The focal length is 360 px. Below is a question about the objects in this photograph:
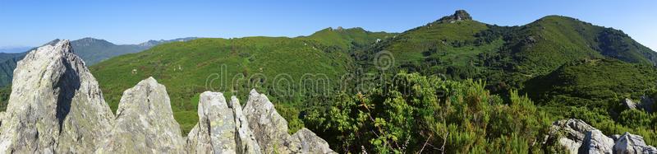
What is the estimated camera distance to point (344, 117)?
22688 millimetres

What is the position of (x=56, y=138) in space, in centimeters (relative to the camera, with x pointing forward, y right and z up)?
(956, -723, -164)

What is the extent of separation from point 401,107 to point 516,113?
785cm

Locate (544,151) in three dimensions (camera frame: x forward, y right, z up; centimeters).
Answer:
(1096, 656, -227)

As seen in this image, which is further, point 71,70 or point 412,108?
point 412,108

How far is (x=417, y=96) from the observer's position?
25.0 m

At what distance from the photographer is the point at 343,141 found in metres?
21.8

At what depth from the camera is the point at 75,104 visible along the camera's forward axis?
10.9 m

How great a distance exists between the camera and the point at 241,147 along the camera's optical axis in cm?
1168

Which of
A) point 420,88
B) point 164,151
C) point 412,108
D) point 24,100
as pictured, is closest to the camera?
point 24,100

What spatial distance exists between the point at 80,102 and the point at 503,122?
1343 centimetres

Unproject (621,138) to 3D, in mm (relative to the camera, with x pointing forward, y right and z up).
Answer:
(10328, 8397, -1767)

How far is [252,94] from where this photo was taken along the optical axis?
15914mm

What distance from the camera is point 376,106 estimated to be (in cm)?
2753

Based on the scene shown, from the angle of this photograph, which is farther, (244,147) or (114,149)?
(244,147)

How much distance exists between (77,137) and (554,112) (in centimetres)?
8413

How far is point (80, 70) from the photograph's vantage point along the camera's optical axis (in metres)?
12.1

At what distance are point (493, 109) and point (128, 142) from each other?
11508mm

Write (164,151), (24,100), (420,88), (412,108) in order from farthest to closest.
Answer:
1. (420,88)
2. (412,108)
3. (164,151)
4. (24,100)

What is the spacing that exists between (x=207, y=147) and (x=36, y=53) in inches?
222

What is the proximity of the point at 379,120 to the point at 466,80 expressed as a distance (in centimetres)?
672

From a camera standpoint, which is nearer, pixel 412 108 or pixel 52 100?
pixel 52 100

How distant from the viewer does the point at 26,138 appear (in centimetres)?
877
